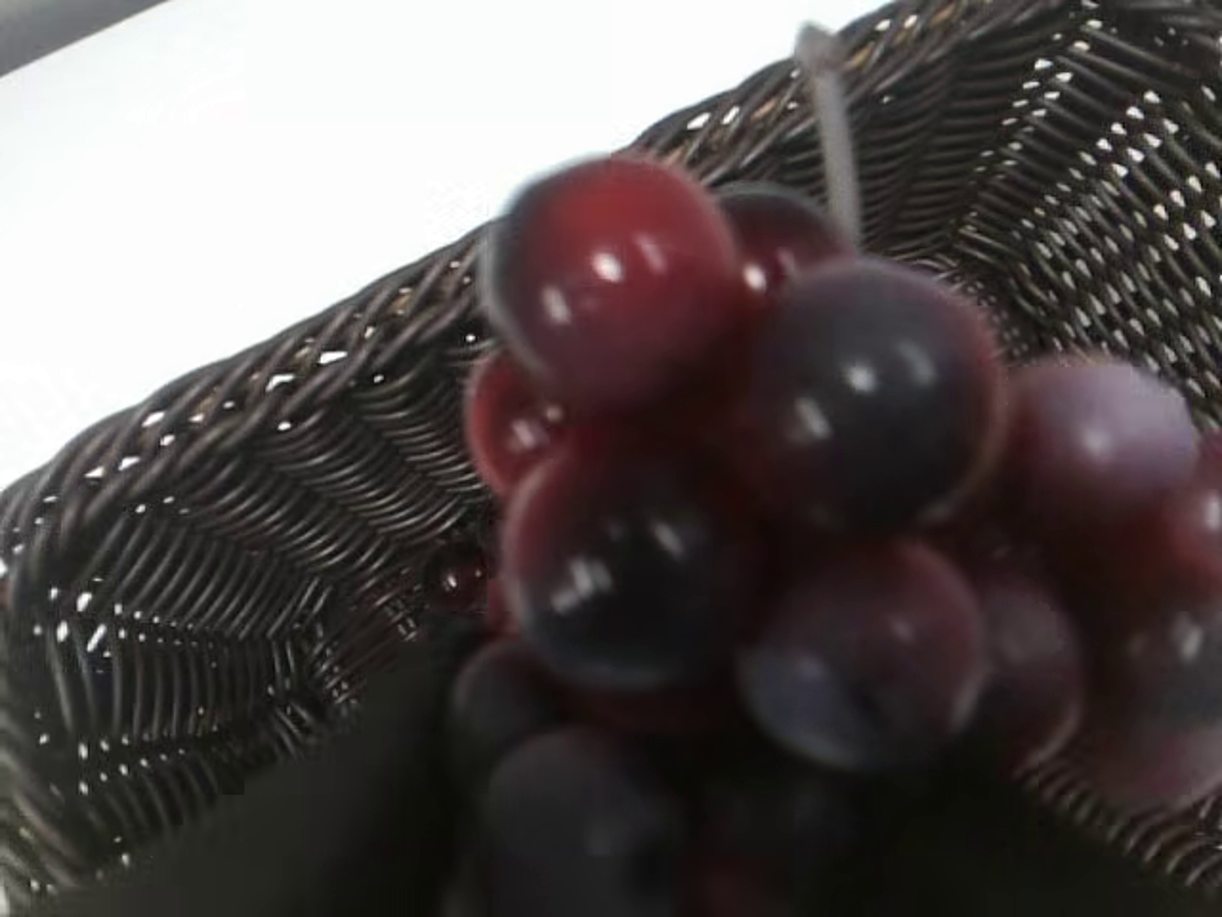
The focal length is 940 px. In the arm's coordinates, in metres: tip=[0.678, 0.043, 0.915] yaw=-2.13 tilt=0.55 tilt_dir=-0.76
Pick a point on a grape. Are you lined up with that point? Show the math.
Grape: at (764, 497)
Spot straight below the gripper: (628, 674)
Error right in the picture ≈ 0.008 m
Error up in the picture ≈ 0.019 m
Picture right, in the arm's axes = (cos(yaw), sin(yaw)) = (cos(-2.13), sin(-2.13)) = (-0.531, -0.848)
Picture up, in the arm's axes = (-sin(yaw), cos(yaw)) = (0.848, -0.531)
Move = error right * picture right + error up * picture up = 0.008 * (-0.531, -0.848) + 0.019 * (0.848, -0.531) = (0.012, -0.017) m
Target = tip + move = (0.678, 0.043) + (0.012, -0.017) = (0.690, 0.026) m
Distance to move = sqrt(0.012^2 + (-0.017)^2) = 0.021 m
Lined up (within 0.02 m)? 0.021 >= 0.02, so no
